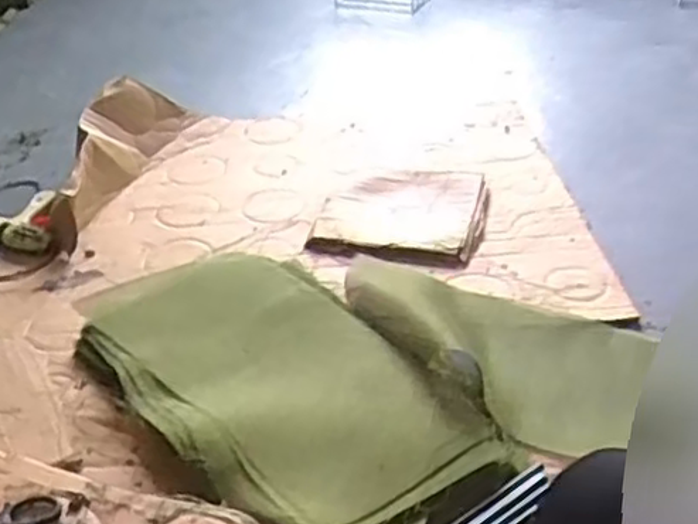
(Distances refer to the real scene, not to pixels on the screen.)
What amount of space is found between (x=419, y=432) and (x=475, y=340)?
0.219 metres

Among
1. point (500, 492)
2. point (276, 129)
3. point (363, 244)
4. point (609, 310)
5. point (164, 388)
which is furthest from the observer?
point (276, 129)

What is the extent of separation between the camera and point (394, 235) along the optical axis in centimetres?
151.3

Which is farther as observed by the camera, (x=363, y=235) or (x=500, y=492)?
(x=363, y=235)

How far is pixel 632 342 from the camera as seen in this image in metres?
1.320

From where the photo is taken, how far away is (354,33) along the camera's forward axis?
2359mm

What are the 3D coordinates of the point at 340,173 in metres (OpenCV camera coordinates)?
(-0.017, -0.174, 1.745)

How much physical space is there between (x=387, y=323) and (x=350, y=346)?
0.116 metres

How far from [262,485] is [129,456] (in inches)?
8.62

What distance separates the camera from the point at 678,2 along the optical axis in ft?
7.908

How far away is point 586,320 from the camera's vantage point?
4.365ft

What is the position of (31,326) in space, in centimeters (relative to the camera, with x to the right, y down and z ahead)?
(-48.8, 9.9, 135.2)

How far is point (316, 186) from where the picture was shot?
5.621 ft

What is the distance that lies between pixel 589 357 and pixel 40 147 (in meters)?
1.210

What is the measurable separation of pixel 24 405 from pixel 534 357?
0.722 meters

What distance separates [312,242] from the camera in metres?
1.519

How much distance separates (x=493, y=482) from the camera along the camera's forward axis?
42.00 inches

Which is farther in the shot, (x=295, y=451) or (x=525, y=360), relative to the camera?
(x=525, y=360)

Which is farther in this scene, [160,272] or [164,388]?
[160,272]

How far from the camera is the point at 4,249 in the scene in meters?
1.550

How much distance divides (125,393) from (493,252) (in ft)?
2.121

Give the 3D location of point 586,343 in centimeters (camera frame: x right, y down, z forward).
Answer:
(34.5, 11.8, 131.5)

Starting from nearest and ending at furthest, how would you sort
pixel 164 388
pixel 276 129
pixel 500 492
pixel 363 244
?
pixel 500 492, pixel 164 388, pixel 363 244, pixel 276 129
